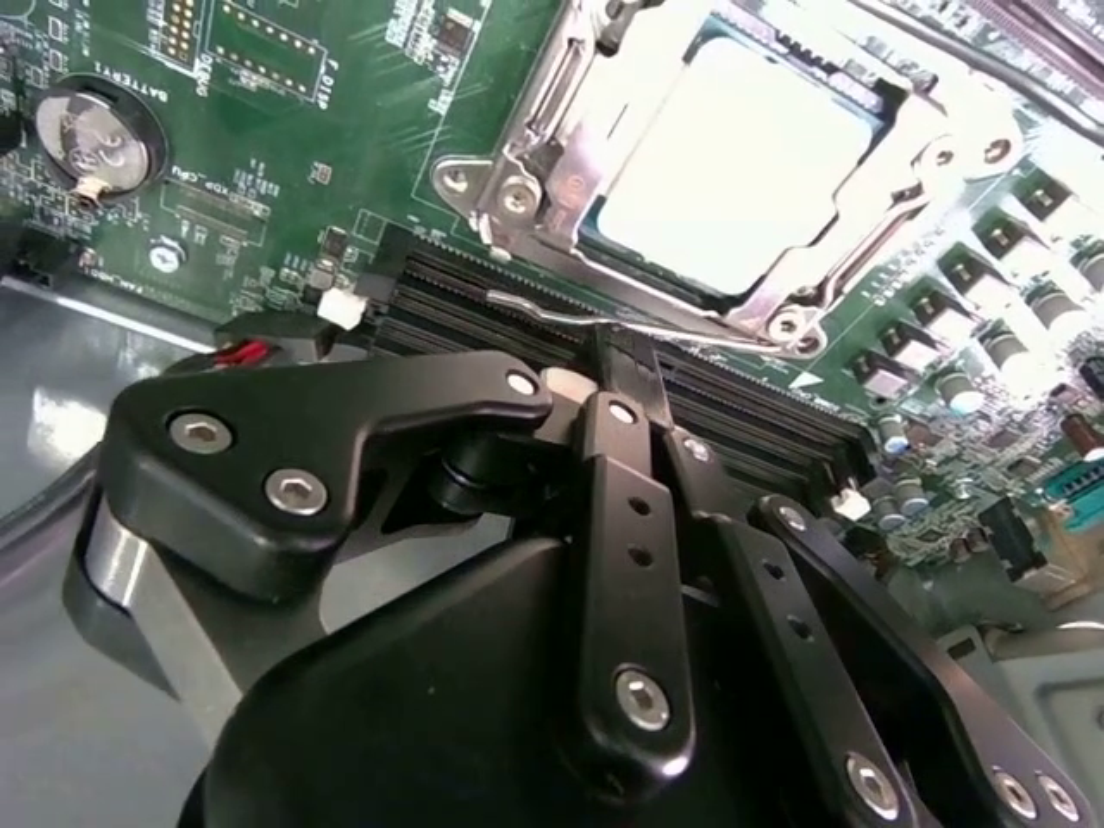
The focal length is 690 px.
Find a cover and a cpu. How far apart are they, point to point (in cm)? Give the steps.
Cover: at (528, 149), depth ≈ 12.9 cm
Cpu: at (732, 163), depth ≈ 12.8 cm
Gap across the image ≈ 3.8 cm
Depth gap = 12.9 - 12.8 = 0.1 cm
Distance = √(gap across the image² + depth gap²) = √(3.8² + 0.1²) = 3.8 cm
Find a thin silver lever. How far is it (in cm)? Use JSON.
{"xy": [516, 301], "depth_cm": 15.6}
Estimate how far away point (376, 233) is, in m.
0.148
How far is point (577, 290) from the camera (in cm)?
15.7
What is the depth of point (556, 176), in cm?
13.0
